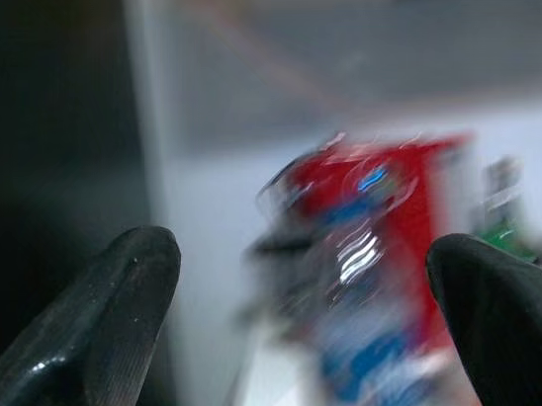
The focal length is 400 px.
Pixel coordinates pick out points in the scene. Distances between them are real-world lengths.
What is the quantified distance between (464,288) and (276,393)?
1.281 ft

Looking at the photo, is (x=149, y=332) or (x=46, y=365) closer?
(x=46, y=365)

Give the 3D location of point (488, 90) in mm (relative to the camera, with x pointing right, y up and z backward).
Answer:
(457, 237, -843)

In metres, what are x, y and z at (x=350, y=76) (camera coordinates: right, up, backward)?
(0.168, 0.268, -0.853)

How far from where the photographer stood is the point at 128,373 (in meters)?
0.07

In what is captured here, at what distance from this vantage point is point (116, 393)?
68 mm

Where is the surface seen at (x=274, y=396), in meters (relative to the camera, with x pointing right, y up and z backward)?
(0.003, -0.202, -0.420)

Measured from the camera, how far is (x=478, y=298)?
0.258 ft

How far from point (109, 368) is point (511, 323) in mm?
67

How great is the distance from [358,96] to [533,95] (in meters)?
0.37

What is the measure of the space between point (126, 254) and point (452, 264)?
6.9 cm

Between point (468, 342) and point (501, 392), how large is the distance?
13 millimetres

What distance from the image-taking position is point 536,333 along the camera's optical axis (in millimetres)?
62

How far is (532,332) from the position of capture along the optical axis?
63mm

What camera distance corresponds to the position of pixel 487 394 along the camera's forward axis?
75mm

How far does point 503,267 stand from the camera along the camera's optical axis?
7.6cm

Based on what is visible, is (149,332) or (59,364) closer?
(59,364)

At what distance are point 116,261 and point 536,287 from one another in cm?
7.5

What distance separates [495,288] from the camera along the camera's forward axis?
0.07 metres

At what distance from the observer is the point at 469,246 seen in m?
0.09

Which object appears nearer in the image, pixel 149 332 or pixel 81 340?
pixel 81 340
